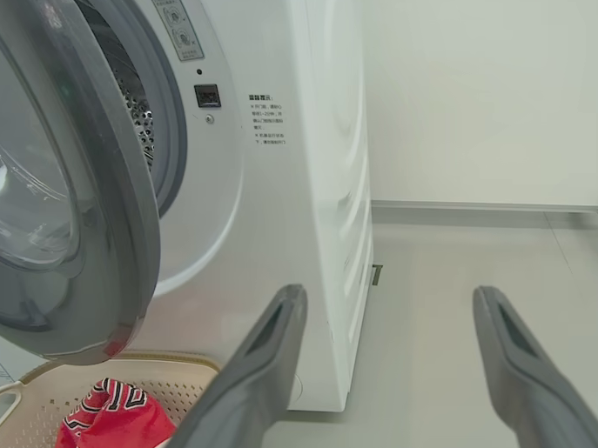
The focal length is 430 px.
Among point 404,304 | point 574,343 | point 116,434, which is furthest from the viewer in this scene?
point 404,304

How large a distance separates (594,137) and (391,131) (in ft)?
1.401

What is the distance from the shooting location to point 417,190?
995 millimetres

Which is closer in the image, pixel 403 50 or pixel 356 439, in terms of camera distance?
pixel 356 439

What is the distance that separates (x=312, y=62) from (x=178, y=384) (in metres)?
0.391

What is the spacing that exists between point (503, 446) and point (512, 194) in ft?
2.071

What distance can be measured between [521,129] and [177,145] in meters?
0.736

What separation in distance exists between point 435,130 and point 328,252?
1.934 feet

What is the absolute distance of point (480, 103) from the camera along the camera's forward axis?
2.883 ft

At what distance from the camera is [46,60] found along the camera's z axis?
258mm

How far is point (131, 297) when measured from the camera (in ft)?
1.076

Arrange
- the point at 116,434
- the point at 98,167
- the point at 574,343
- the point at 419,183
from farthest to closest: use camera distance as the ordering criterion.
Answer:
the point at 419,183 > the point at 574,343 > the point at 116,434 > the point at 98,167

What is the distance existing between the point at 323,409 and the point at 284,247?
0.245 m

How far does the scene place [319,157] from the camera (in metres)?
0.423

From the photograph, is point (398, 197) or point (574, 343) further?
point (398, 197)

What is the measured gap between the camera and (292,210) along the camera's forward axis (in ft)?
1.352

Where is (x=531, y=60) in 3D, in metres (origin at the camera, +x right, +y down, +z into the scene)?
(0.446, -0.318, 0.822)

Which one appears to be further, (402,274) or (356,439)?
(402,274)

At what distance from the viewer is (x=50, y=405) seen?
540 millimetres

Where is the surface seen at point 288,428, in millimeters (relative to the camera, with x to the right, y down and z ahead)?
(-17, 274, 553)

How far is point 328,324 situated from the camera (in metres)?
0.465

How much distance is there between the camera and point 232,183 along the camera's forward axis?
0.430 metres

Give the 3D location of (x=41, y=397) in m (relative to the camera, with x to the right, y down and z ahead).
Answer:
(-0.304, 0.206, 0.533)
